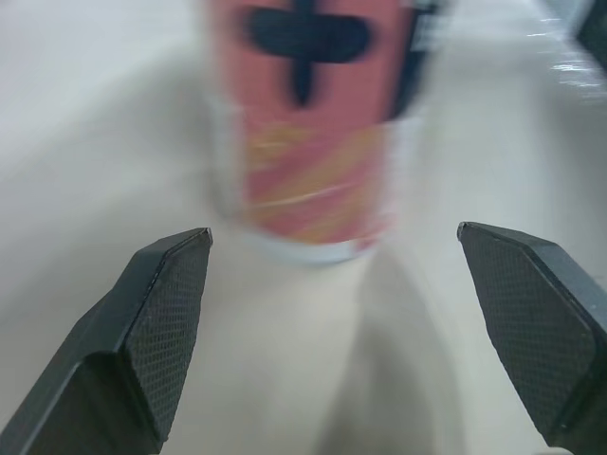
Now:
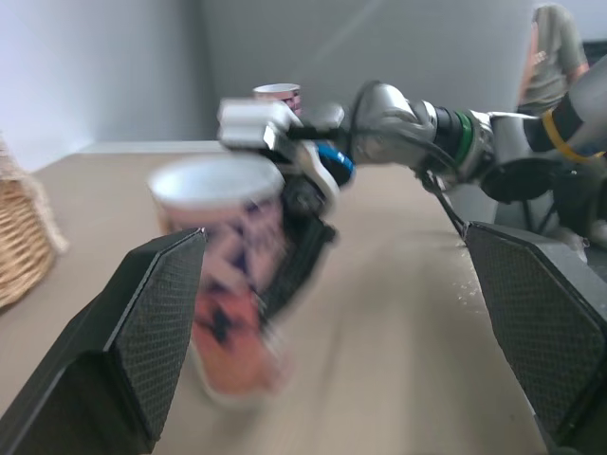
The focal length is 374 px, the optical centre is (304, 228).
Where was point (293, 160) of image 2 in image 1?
out of view
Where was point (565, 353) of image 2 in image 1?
on the gripper
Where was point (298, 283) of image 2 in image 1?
moved
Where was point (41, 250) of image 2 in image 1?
out of view
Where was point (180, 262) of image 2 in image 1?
on the gripper
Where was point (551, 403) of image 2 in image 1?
on the gripper
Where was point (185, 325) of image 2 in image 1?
on the gripper
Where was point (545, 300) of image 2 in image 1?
on the gripper
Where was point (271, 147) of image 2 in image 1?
out of view
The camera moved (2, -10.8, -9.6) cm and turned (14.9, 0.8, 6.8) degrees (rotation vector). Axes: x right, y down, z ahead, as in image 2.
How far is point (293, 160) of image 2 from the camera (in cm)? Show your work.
Match in image 1: out of view, so can't triangulate
Depth by eye ≈ 24.2 cm
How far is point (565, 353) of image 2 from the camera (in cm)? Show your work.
Match in image 1: it moves with the camera, so can't triangulate
Depth by eye ≈ 6.2 cm
